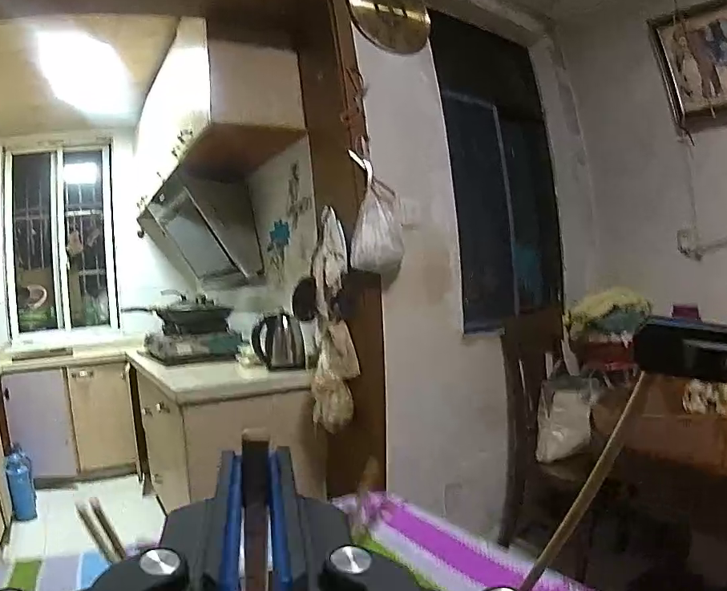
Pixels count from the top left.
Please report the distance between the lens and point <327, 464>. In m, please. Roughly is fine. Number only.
1.7
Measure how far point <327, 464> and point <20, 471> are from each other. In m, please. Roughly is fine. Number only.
1.6
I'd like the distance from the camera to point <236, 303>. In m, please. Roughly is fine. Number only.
2.5
